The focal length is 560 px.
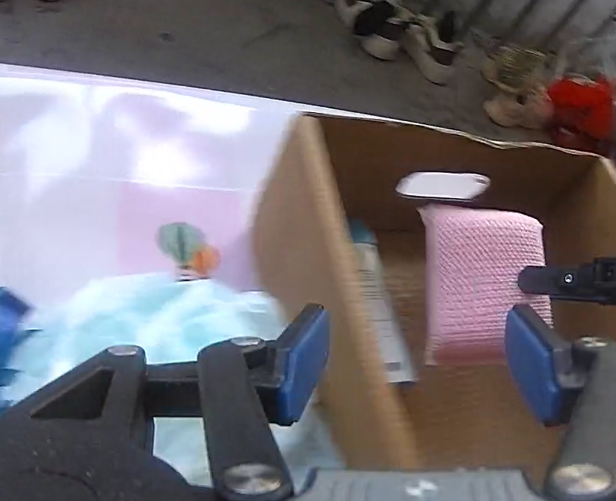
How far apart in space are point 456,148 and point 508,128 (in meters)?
1.302

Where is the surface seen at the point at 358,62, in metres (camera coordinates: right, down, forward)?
(0.121, -0.480, 1.370)

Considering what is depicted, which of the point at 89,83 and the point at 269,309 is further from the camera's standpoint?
the point at 89,83

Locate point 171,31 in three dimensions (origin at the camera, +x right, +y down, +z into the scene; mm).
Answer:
(-323, -477, 1165)

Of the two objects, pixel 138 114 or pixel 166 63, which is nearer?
pixel 138 114

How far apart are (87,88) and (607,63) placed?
1.699m

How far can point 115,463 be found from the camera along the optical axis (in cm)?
6.8

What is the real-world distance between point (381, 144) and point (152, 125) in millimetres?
183

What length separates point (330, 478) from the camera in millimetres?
65

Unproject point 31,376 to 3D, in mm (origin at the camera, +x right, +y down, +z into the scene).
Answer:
(-125, 58, 224)

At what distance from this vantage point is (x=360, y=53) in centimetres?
138.9

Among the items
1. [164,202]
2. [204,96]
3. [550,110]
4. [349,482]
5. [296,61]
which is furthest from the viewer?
[550,110]

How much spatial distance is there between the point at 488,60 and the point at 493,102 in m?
0.185

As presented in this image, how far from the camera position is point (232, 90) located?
1140mm

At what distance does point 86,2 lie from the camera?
1.108 metres

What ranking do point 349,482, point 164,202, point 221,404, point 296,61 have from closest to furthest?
1. point 349,482
2. point 221,404
3. point 164,202
4. point 296,61

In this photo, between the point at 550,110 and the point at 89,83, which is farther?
the point at 550,110

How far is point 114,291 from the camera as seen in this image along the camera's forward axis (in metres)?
0.250

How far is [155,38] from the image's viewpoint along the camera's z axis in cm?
113.5

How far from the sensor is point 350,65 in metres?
1.348

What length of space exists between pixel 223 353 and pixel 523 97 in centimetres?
163.7

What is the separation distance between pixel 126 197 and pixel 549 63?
5.473 ft

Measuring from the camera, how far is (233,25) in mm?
1255
